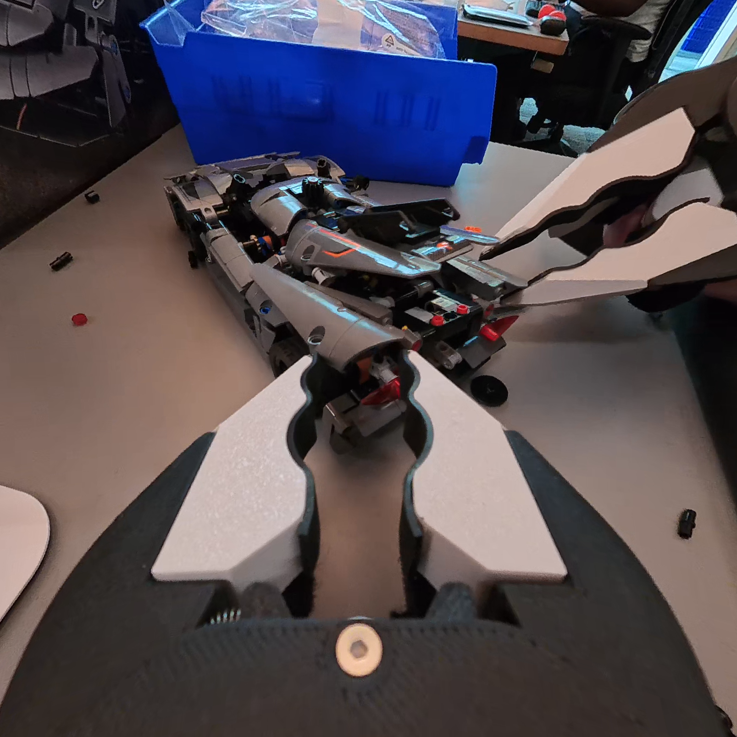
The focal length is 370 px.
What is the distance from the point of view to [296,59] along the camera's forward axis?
313 mm

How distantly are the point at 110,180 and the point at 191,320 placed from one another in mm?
208

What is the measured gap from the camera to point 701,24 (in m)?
3.272

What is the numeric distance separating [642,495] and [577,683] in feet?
0.669

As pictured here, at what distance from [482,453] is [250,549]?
0.054 m

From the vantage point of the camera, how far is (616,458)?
0.215 meters

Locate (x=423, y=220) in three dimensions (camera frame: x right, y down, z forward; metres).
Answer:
(0.030, -0.078, 0.205)

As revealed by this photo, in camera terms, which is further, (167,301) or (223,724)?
(167,301)

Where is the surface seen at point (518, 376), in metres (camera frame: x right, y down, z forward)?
(0.100, 0.007, 0.248)

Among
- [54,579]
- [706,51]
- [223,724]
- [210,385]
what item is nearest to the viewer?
[223,724]

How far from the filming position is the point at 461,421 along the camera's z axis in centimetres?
9.6

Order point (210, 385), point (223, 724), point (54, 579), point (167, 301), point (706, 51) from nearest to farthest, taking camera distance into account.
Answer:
point (223, 724) → point (54, 579) → point (210, 385) → point (167, 301) → point (706, 51)

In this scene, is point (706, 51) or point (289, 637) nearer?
point (289, 637)

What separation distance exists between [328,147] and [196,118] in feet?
0.391

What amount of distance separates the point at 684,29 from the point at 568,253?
171.9 cm

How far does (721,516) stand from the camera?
0.651 feet

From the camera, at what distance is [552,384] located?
0.809 ft

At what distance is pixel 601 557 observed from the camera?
0.063m

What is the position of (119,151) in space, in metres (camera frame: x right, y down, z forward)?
(-0.240, -0.207, 0.368)

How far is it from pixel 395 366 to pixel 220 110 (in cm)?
32.4

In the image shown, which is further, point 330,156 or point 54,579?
point 330,156

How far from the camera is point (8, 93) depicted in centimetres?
27.1

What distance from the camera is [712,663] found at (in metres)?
0.154
